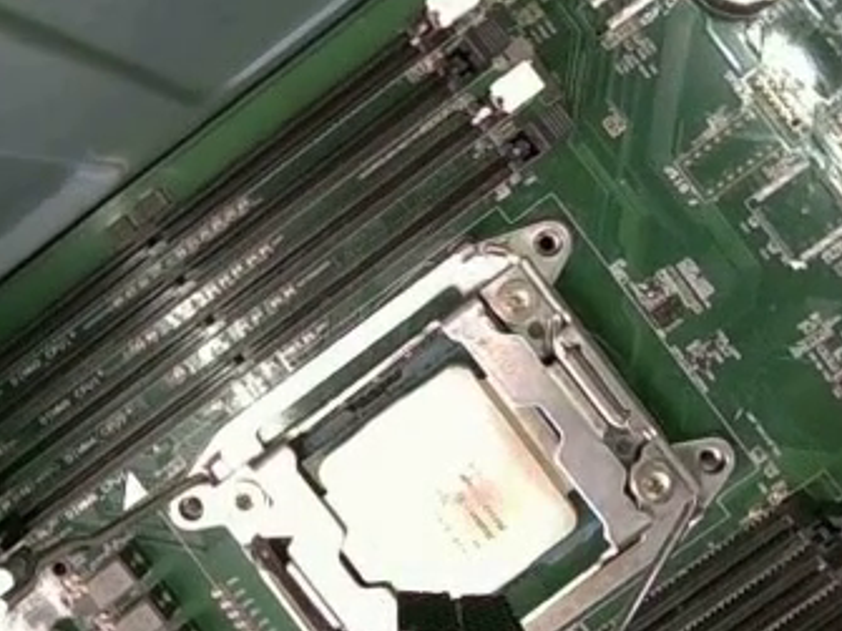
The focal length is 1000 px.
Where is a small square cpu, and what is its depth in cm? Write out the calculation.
Position in the image: (456, 486)
Edges: (349, 565), (524, 442)
Size in pixels = √((524 - 349)² + (565 - 442)²) = 214 px
Physical size ≈ 4.4 cm
Depth = focal length · physical size / size in pixels = 1000 · 4.4 / 214 = 20.6 cm
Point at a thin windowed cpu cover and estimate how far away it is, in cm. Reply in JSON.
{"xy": [596, 388], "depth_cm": 19.9}
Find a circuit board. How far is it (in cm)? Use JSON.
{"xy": [785, 174], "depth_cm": 20.3}
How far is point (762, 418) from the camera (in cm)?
20.4
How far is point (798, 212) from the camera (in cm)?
20.3
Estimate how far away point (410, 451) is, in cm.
20.1
